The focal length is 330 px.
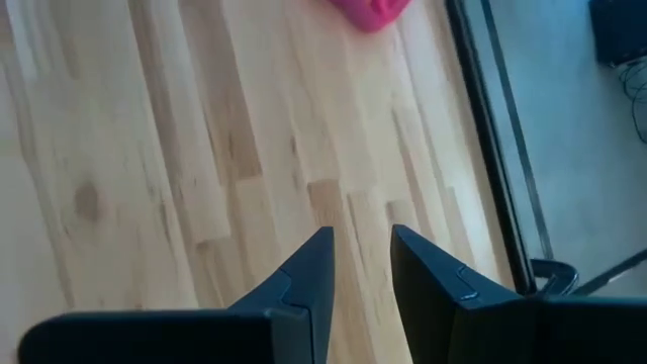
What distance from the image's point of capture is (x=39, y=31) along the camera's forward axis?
0.273 metres

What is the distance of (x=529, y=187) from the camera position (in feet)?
5.691

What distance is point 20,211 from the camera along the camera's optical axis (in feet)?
0.841

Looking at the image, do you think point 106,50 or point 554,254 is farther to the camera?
point 554,254

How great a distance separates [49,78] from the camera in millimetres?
272

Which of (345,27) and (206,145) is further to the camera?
(345,27)

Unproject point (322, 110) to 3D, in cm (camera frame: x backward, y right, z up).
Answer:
(-37.7, -0.6, 8.4)

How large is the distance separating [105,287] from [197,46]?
0.780 feet

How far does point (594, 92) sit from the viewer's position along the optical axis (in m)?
2.073

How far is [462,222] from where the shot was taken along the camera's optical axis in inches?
17.58

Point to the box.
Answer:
(373, 10)

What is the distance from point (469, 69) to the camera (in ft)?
1.534

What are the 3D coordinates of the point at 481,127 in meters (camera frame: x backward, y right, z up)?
(-0.470, 0.221, 0.081)

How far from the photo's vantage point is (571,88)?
197.5cm

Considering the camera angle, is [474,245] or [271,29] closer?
[271,29]

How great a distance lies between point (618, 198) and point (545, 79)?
93.1 cm

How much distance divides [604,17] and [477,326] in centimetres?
287.8

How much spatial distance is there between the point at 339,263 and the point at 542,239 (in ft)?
5.885
